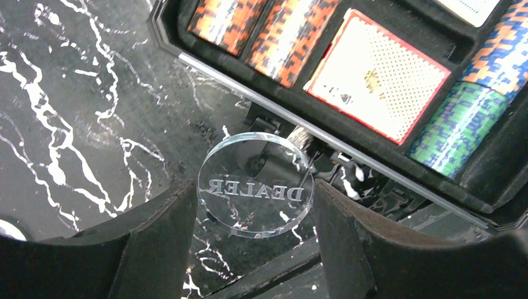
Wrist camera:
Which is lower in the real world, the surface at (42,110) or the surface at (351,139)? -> surface at (42,110)
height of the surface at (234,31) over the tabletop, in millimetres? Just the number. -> 46
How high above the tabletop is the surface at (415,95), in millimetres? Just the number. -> 29
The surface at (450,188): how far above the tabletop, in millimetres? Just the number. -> 42
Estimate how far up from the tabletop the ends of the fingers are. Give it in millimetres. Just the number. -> 95
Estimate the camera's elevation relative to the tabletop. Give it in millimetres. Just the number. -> 235
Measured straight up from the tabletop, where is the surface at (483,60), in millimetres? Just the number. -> 36
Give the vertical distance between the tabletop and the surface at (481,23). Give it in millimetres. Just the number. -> 27
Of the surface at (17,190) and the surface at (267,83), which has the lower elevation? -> surface at (17,190)
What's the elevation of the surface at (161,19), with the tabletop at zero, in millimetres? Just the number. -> 50
